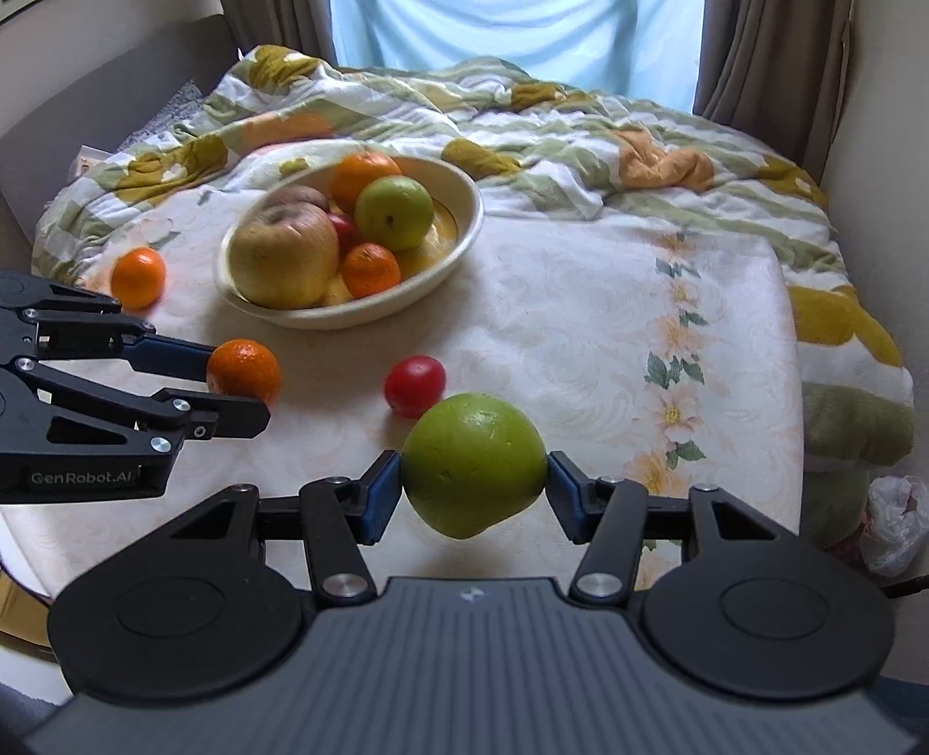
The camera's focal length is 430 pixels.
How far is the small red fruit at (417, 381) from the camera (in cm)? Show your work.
Real span ≈ 3.3 cm
Edges: (389, 405), (441, 363)
Apparent span = sqrt((441 - 389)^2 + (405 - 363)^2) = 67 px
Distance from the camera = focal length * real span / apparent span = 430 * 3.3 / 67 = 21.2 cm
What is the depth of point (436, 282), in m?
0.256
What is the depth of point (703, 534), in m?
0.067
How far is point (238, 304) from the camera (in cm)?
23.6
